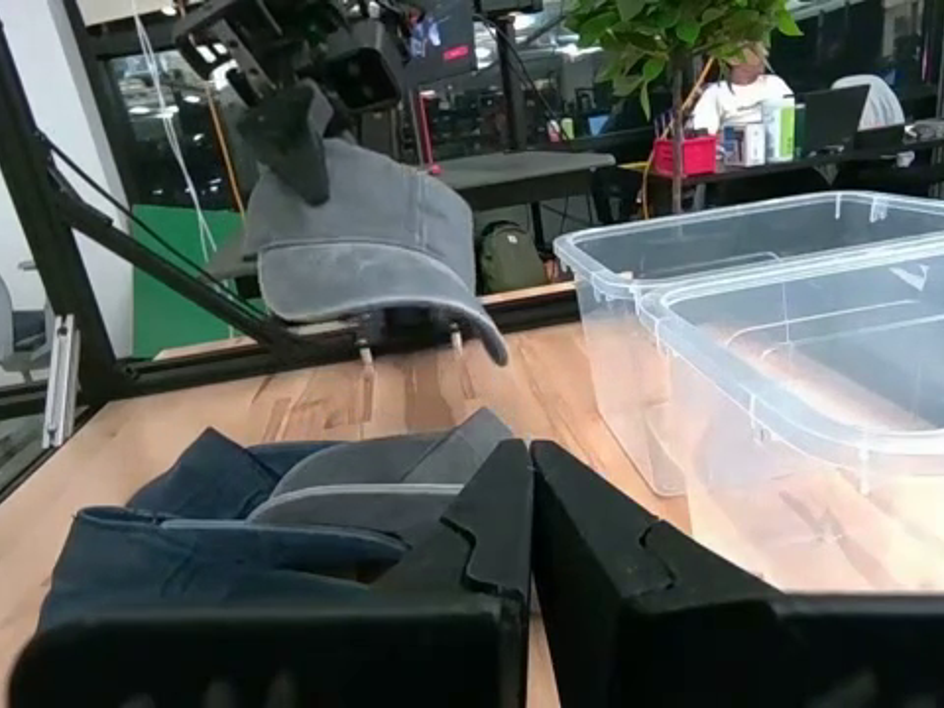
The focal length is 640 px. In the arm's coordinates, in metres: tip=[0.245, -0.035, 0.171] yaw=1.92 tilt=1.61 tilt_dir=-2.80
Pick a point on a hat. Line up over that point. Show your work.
Hat: pixel (370, 252)
Going straight down, the gripper lands: below the image
Gap right in the image ≈ -0.076 m
Gap up in the image ≈ 0.284 m
Image right, in the arm's axes = (cos(yaw), sin(yaw)) = (cos(1.92), sin(1.92)) = (-0.342, 0.940)
Image up, in the arm's axes = (-sin(yaw), cos(yaw)) = (-0.940, -0.342)
Move = gap right * image right + gap up * image up = -0.076 * (-0.342, 0.940) + 0.284 * (-0.940, -0.342) = (-0.241, -0.169) m
Goal = tip + move = (0.245, -0.035) + (-0.241, -0.169) = (0.004, -0.204) m
Distance to move = sqrt((-0.241)^2 + (-0.169)^2) = 0.294 m
Lined up before moving (within 0.02 m)? 0.294 >= 0.02, so no
